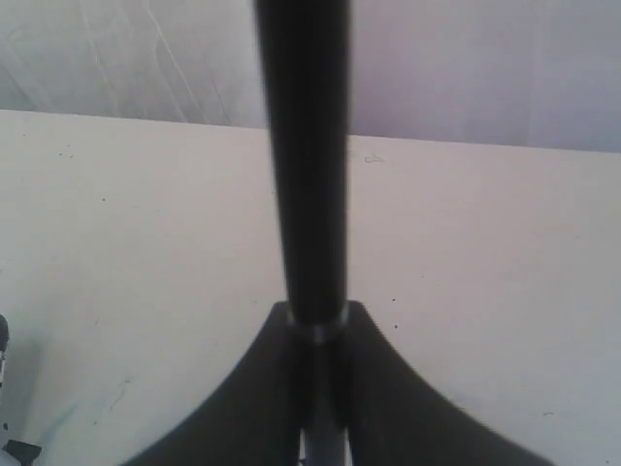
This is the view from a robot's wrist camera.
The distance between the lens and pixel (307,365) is 10.2 centimeters.
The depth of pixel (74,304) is 44.1 centimeters.
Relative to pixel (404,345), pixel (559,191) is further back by 6.0 centimeters.
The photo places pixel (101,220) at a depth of 51.3 centimeters.
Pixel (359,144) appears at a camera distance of 50.4 centimeters.
